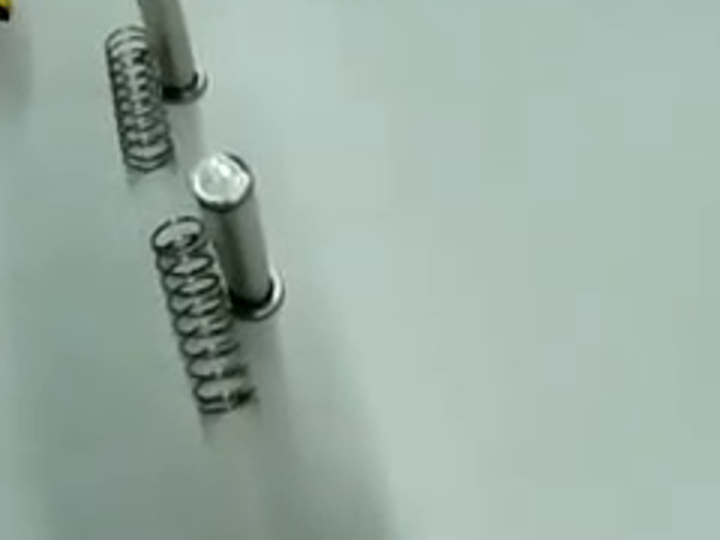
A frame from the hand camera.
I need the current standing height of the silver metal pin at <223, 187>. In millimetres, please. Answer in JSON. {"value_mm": 58}
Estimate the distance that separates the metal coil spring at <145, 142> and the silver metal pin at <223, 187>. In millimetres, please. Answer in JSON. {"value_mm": 84}
